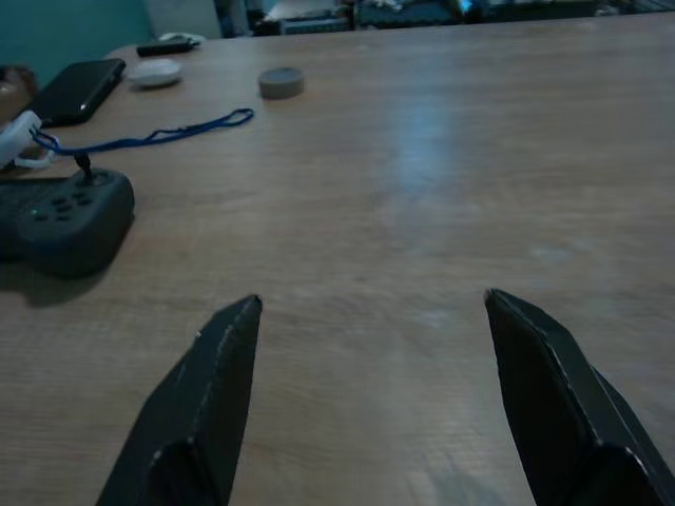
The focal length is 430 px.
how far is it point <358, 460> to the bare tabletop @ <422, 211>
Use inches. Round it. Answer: 6 in.
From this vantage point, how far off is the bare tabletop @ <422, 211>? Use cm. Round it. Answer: 28 cm.
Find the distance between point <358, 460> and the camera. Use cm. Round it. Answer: 16 cm.
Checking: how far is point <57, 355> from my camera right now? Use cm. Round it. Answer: 21 cm.
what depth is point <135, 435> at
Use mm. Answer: 65 mm.
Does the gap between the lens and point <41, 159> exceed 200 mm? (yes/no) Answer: Yes.
